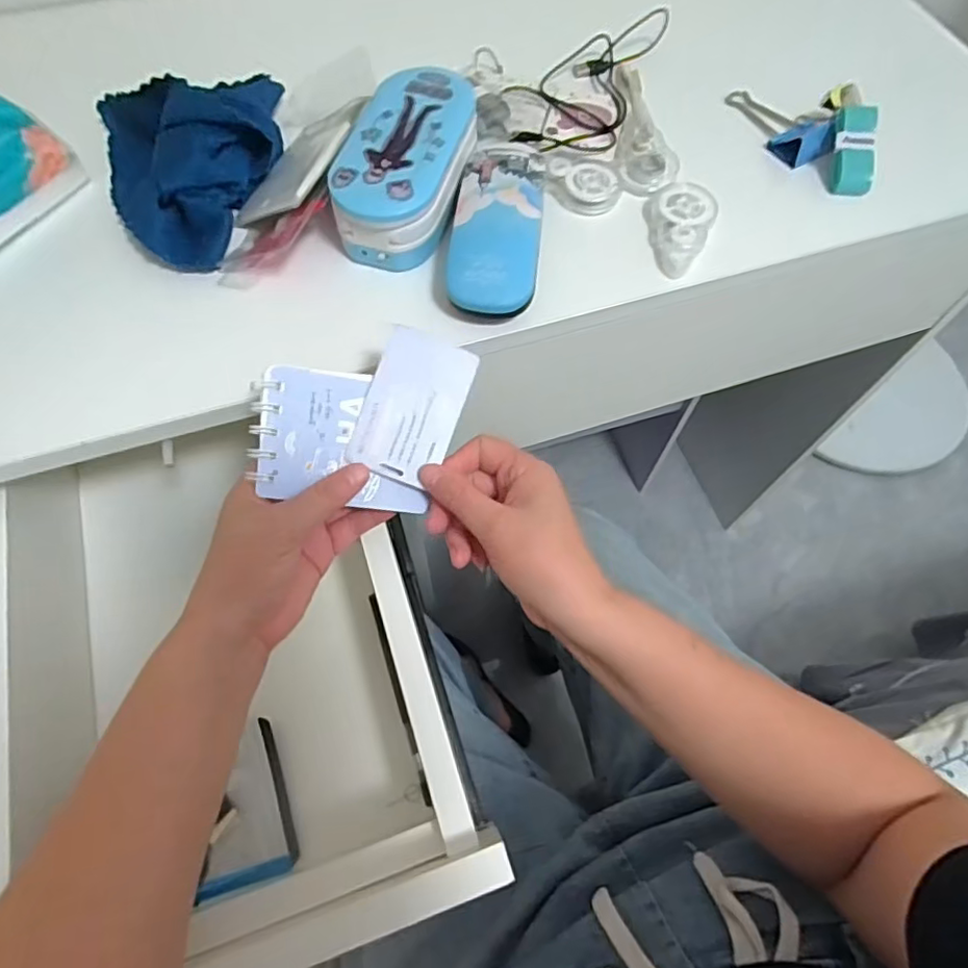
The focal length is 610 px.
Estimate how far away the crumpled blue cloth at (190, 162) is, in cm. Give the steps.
Opposite edges: (178, 77), (178, 272)
True span ≈ 14.2 cm
Span in pixels = 272 − 77 = 195 px
Depth = focal length × true span / span in pixels = 610 × 14.2 / 195 = 44.4 cm
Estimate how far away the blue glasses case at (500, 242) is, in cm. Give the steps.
Opposite edges: (515, 144), (498, 319)
True span ≈ 12.2 cm
Span in pixels = √((515 − 498)² + (319 − 144)²) = 176 px
Depth = focal length × true span / span in pixels = 610 × 12.2 / 176 = 42.3 cm
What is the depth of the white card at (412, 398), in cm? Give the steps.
Opposite edges: (438, 338), (386, 477)
True span ≈ 8.6 cm
Span in pixels = √((438 − 386)² + (477 − 338)²) = 148 px
Depth = focal length × true span / span in pixels = 610 × 8.6 / 148 = 35.4 cm
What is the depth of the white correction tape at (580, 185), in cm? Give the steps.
Opposite edges: (547, 186), (622, 186)
True span ≈ 5.8 cm
Span in pixels = 622 − 547 = 75 px
Depth = focal length × true span / span in pixels = 610 × 5.8 / 75 = 47.2 cm
